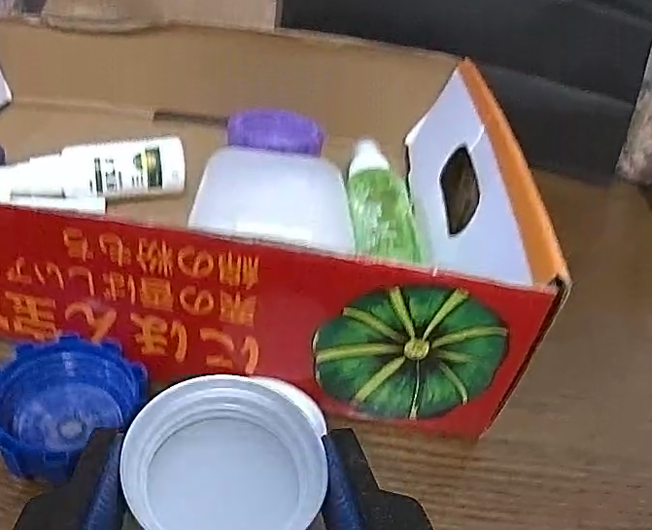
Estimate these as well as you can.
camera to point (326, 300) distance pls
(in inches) Point (326, 300) sits about 6.5 in away.
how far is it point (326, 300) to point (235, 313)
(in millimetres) I get 27 mm.
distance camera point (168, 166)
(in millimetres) Roughly 276 mm.
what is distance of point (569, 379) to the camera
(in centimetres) Somewhere near 23.3 cm.
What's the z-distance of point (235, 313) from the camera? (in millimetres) Maybe 172 mm.
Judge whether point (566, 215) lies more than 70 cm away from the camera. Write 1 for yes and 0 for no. 0
